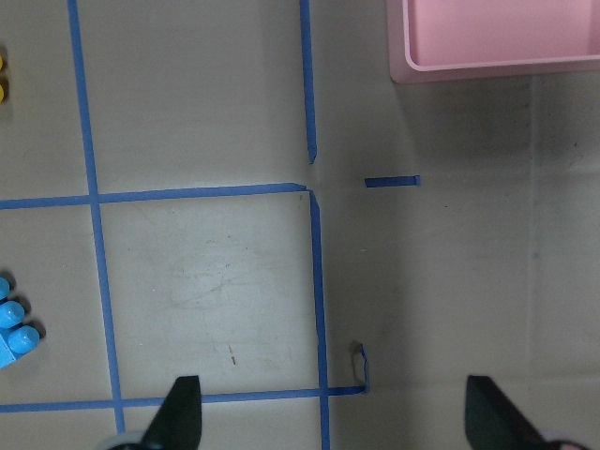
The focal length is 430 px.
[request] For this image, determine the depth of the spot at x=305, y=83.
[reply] 46.0 cm
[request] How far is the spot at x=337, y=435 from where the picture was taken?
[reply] 51.1 cm
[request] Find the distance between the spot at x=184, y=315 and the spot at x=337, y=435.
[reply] 22.8 cm
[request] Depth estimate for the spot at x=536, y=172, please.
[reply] 47.4 cm
